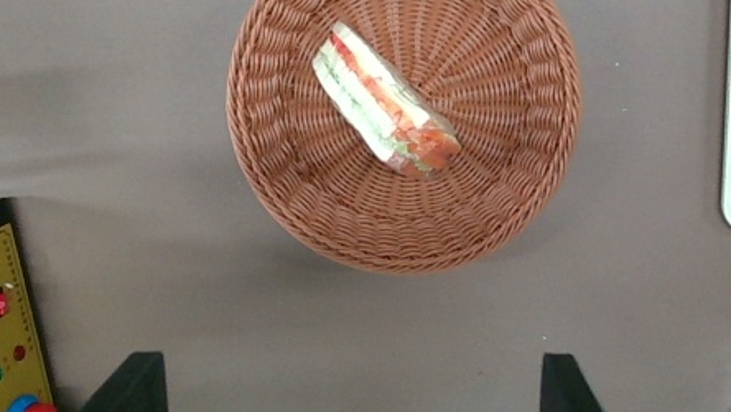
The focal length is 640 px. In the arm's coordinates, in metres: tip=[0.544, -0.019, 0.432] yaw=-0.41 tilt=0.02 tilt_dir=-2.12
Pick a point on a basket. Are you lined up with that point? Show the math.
Basket: pixel (446, 9)
Spot straight below the gripper: (388, 153)
Offset right in the picture: about 0.050 m
Offset up in the picture: about 0.106 m
Picture right, in the arm's axes = (cos(yaw), sin(yaw)) = (cos(-0.41), sin(-0.41)) = (0.917, -0.399)
Picture up, in the arm's axes = (-sin(yaw), cos(yaw)) = (0.399, 0.917)
Move = offset right * picture right + offset up * picture up = 0.050 * (0.917, -0.399) + 0.106 * (0.399, 0.917) = (0.088, 0.077) m
New position = tip + move = (0.544, -0.019) + (0.088, 0.077) = (0.632, 0.058) m
Length of the move = sqrt(0.088^2 + 0.077^2) = 0.117 m
Lined up (within 0.02 m)? 0.117 >= 0.02, so no
